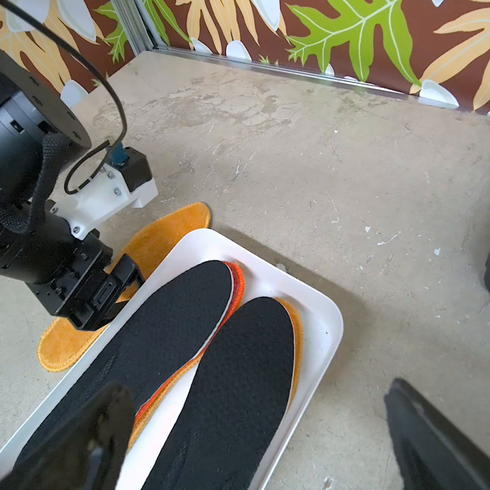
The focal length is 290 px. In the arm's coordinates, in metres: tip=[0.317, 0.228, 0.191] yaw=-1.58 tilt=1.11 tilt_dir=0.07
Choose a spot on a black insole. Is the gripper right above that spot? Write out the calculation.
Black insole: pixel (228, 421)
Going straight down, the gripper lands at: (289, 434)
Gap right in the picture ≈ -0.047 m
Gap up in the picture ≈ 0.009 m
Picture right, in the arm's axes = (cos(yaw), sin(yaw)) = (cos(-1.58), sin(-1.58)) = (-0.009, -1.000)
Picture up, in the arm's axes = (-sin(yaw), cos(yaw)) = (1.000, -0.009)
Move = gap right × picture right + gap up × picture up = -0.047 × (-0.009, -1.000) + 0.009 × (1.000, -0.009) = (0.009, 0.047) m
New position = tip + move = (0.317, 0.228) + (0.009, 0.047) = (0.326, 0.275) m
Distance to move = √(0.009² + 0.047²) = 0.048 m
Lined up (within 0.02 m)? 0.048 ≥ 0.02, so no
